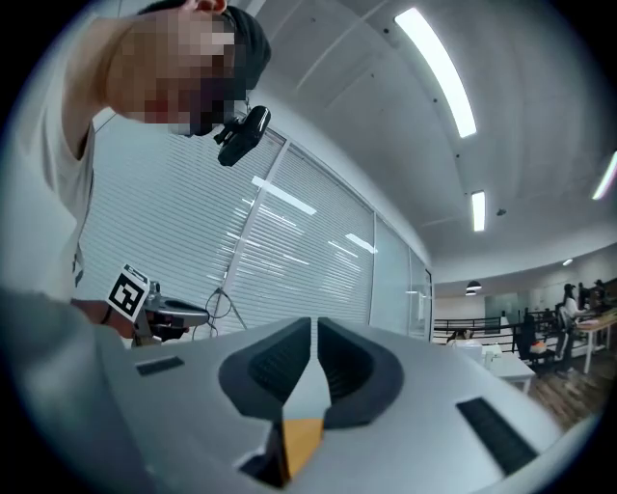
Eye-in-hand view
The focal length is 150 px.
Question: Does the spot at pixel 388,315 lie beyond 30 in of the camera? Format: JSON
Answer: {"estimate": true}

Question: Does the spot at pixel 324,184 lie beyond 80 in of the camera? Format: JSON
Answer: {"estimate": false}

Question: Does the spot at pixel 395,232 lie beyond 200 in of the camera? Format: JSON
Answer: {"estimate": false}

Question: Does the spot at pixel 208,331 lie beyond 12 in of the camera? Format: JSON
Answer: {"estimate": true}

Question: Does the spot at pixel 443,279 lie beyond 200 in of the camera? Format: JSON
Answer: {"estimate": false}

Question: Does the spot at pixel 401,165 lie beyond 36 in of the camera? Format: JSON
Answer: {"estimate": true}

